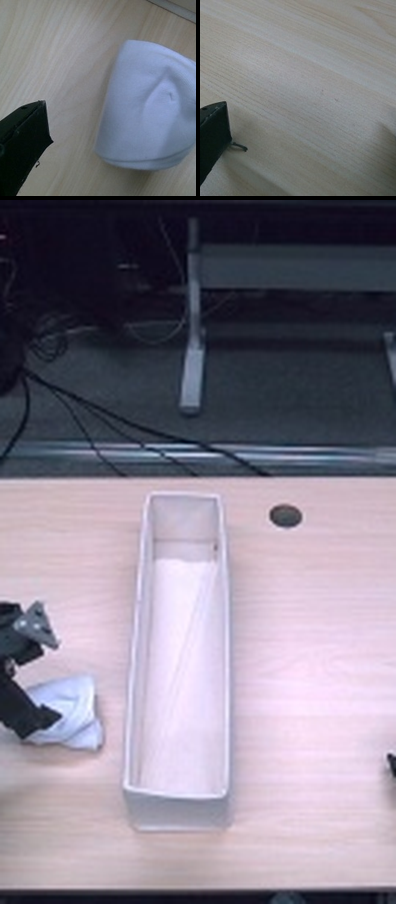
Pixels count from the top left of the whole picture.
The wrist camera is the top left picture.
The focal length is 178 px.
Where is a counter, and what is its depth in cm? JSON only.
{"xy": [6, 52], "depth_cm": 18.2}
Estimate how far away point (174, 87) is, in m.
0.124
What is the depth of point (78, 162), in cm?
16.5
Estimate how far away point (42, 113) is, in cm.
8.4
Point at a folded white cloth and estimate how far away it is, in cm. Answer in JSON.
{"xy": [155, 110], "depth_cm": 12.5}
